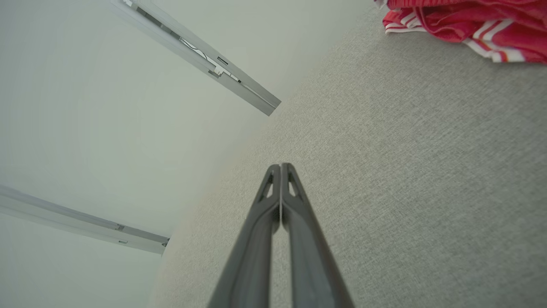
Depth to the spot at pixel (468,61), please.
Looks like 161 millimetres.
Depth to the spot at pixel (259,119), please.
Looks like 788 millimetres.
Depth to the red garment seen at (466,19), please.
Looks like 155 millimetres.
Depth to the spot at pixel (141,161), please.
Looks like 875 millimetres.
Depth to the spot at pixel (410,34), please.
Looks like 224 millimetres.
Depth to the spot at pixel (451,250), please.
Looks like 125 millimetres.
